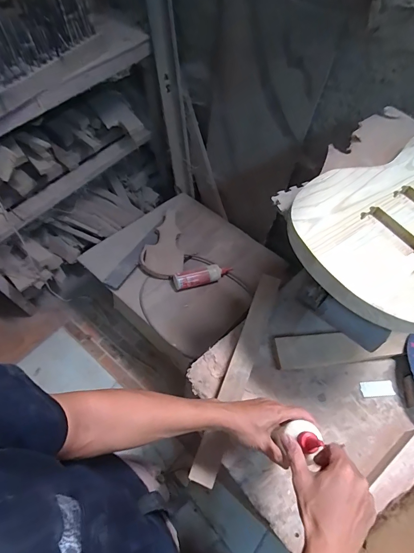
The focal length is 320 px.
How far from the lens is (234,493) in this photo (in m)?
1.194

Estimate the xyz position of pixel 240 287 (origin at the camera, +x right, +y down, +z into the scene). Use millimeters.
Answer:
(127, 41, 1229)

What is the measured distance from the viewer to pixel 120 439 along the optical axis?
0.419m

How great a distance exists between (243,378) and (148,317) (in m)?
0.578

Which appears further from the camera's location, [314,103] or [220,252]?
[220,252]

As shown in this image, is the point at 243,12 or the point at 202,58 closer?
the point at 243,12

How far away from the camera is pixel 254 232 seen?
148.8 centimetres

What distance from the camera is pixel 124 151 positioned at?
1.331m

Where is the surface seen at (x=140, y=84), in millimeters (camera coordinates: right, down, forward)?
(-246, -702, 1164)

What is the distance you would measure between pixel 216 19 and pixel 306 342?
3.624 feet

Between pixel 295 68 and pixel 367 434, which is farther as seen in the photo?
pixel 295 68

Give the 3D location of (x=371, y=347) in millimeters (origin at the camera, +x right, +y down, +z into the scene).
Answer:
(275, 119, 540)

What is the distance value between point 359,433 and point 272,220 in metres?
0.912

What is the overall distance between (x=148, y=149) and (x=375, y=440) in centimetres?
140.9

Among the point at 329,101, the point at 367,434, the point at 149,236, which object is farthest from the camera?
the point at 149,236

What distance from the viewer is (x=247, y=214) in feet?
4.691

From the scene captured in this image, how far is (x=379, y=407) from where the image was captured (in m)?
0.707

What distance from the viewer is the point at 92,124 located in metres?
1.231

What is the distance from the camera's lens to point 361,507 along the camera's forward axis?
388 mm

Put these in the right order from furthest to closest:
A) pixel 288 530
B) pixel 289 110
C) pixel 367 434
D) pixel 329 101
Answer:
pixel 289 110 → pixel 329 101 → pixel 367 434 → pixel 288 530

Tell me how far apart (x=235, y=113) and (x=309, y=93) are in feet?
1.137

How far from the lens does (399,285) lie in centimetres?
49.9

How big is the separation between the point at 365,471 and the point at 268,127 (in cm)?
110.2
